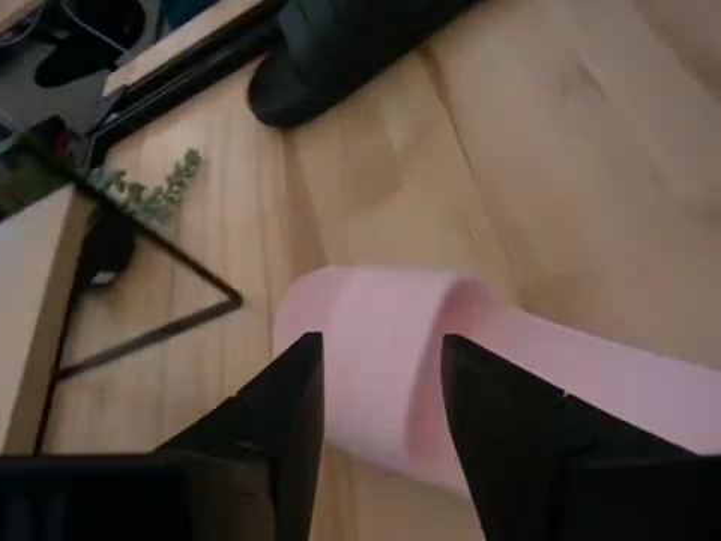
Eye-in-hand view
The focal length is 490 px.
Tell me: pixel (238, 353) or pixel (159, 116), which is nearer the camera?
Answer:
Pixel (238, 353).
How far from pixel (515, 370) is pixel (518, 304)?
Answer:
0.201 m.
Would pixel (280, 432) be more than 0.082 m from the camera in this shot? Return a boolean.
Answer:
False
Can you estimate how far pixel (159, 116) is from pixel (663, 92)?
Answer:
0.528 m.
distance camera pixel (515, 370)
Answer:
0.085 m.
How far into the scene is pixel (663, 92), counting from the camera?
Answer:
0.305 m.
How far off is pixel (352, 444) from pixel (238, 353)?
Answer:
0.134 m.
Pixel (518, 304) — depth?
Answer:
0.276 m.
